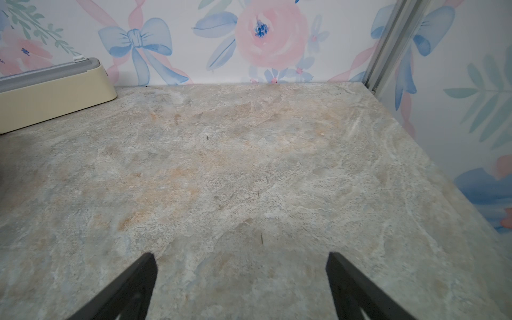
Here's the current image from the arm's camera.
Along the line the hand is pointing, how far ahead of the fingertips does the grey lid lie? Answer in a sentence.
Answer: The grey lid is 0.266 m ahead.
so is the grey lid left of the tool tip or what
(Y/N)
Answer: Y
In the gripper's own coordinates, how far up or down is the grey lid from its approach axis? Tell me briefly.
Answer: 0.075 m up in the tool frame.
